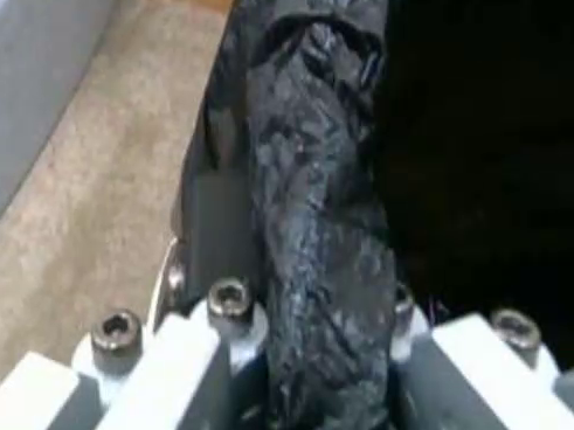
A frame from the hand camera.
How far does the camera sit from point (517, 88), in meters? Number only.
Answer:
0.207
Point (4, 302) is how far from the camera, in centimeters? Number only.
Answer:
54.6
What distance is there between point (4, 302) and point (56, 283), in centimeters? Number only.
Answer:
5.3
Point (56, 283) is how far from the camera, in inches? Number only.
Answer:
22.2
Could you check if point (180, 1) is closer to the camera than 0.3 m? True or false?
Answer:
False.
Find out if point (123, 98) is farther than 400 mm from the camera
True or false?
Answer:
True.
